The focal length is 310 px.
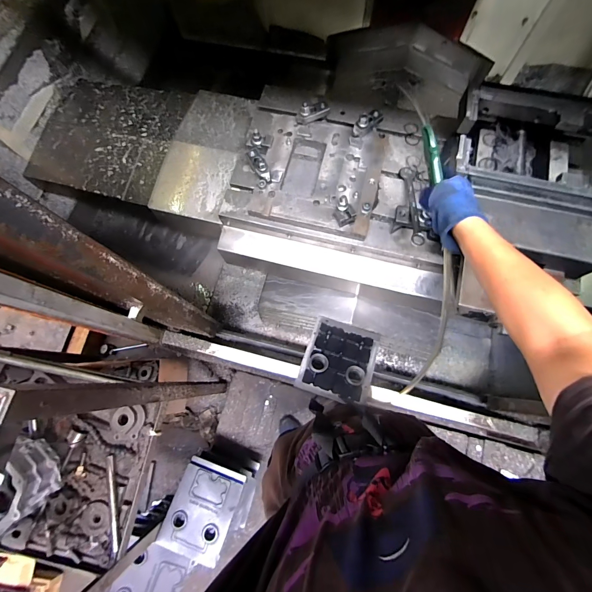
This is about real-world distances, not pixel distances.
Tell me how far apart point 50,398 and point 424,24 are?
167.9 cm

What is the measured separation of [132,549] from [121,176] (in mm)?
1125

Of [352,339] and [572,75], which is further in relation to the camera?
[572,75]

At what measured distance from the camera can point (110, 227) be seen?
4.450ft

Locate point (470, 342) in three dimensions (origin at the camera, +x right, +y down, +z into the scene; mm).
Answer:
(629, 166, 1117)

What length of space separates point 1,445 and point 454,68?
1.80 meters

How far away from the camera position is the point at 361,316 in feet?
3.29

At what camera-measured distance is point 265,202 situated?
0.85 m

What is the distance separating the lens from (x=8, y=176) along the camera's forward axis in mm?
992

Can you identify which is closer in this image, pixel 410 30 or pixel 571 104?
pixel 571 104

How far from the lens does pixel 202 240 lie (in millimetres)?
1343

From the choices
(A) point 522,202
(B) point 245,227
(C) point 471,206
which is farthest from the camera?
(B) point 245,227

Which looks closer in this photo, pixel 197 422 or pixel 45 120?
pixel 45 120

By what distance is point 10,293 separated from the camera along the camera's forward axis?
0.35 metres

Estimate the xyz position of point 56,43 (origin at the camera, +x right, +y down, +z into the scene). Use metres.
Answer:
(-0.807, -0.851, 1.040)

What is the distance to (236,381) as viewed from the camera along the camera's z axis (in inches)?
54.83

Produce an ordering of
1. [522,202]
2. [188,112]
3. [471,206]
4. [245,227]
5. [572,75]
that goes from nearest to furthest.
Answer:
[471,206], [522,202], [245,227], [188,112], [572,75]

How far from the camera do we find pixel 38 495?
31.13 inches

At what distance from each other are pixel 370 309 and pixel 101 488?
0.95 m

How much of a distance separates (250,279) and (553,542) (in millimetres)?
1115

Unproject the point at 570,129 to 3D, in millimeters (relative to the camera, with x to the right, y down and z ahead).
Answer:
(615, -374, 693)

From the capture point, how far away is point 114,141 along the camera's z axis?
1007mm

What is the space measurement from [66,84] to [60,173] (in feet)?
1.13
